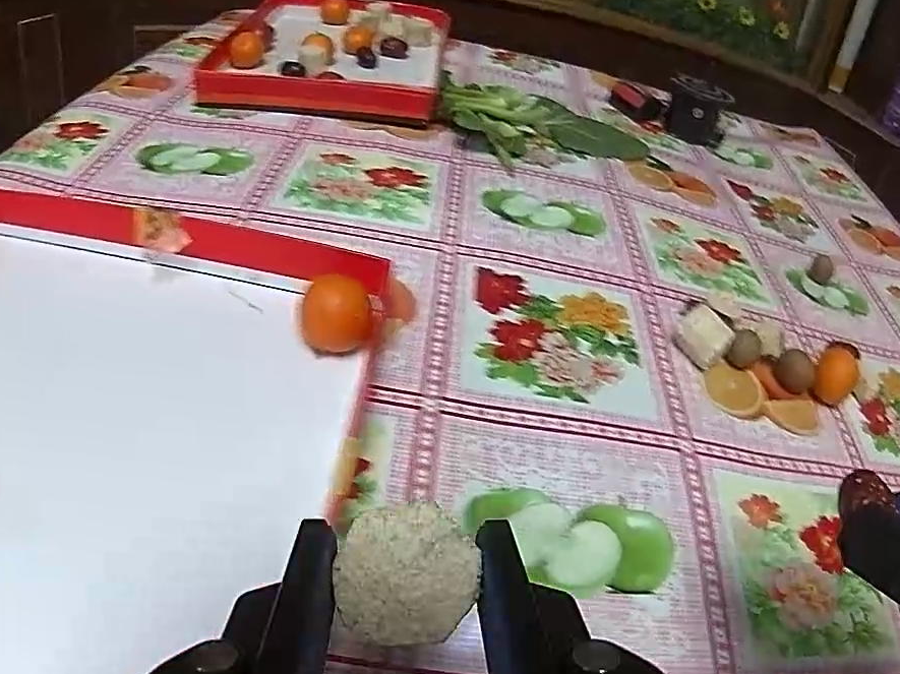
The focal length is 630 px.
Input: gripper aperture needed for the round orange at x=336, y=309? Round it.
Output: roughly 3 cm
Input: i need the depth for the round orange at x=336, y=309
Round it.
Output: Roughly 24 cm.
